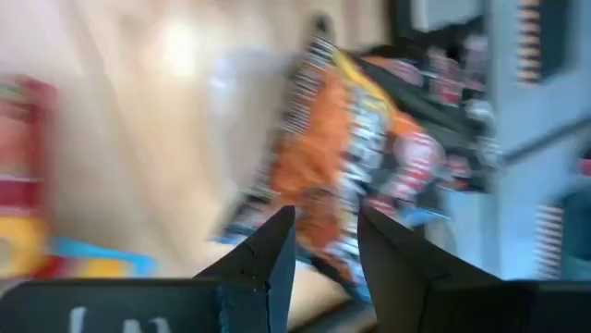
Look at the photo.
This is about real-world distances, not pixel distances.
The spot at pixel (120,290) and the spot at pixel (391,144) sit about 16 centimetres from each other.
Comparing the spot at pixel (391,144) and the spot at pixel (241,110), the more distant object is the spot at pixel (241,110).
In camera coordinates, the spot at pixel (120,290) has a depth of 3 centimetres.
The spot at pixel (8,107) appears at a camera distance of 16 centimetres.
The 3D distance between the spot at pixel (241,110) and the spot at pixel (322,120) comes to 10 centimetres.
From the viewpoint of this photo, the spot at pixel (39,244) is 16 centimetres away.
